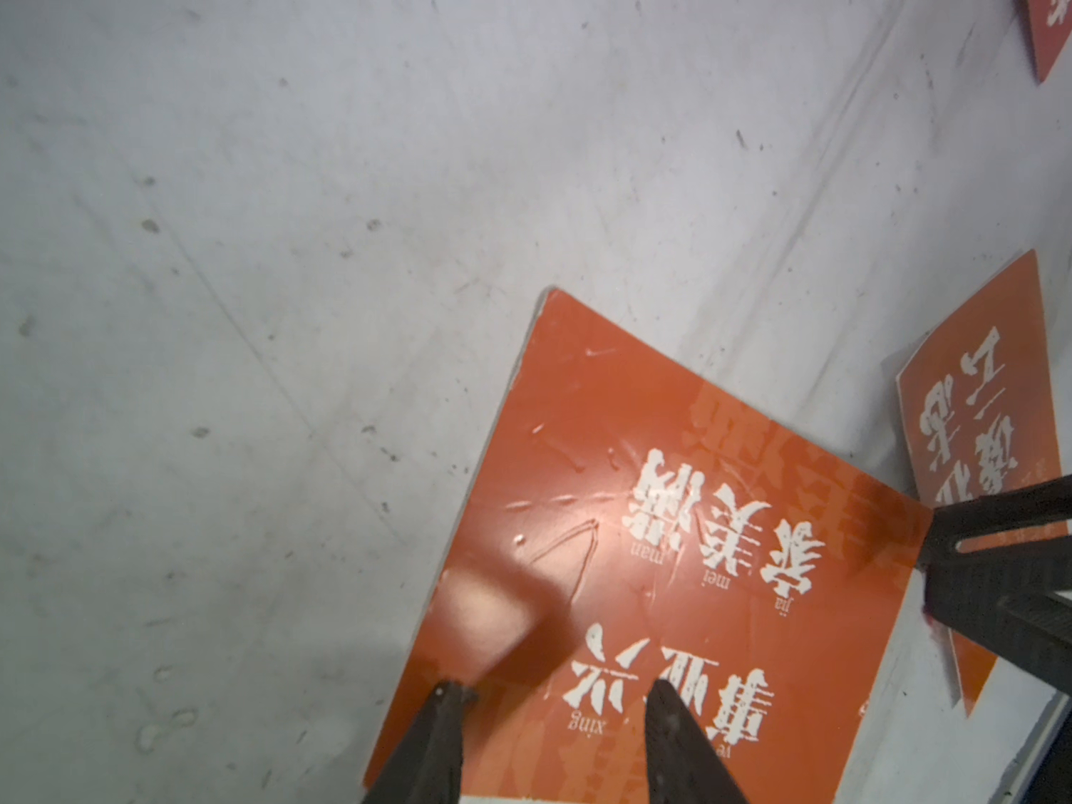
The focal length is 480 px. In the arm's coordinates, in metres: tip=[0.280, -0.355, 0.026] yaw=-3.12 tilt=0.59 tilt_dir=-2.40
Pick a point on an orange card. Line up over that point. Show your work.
Orange card: pixel (690, 550)
Spot straight below the gripper: (522, 677)
Error right in the picture ≈ 0.045 m
Error up in the picture ≈ 0.019 m
Picture right, in the arm's axes = (cos(yaw), sin(yaw)) = (cos(-3.12), sin(-3.12)) = (-1.000, -0.022)
Picture up, in the arm's axes = (-sin(yaw), cos(yaw)) = (0.022, -1.000)
Move = error right × picture right + error up × picture up = 0.045 × (-1.000, -0.022) + 0.019 × (0.022, -1.000) = (-0.045, -0.020) m
Target = tip + move = (0.280, -0.355) + (-0.045, -0.020) = (0.235, -0.375) m
Length of the move = √((-0.045)² + (-0.020)²) = 0.049 m
Already lined up (within 0.02 m)? 0.049 ≥ 0.02, so no
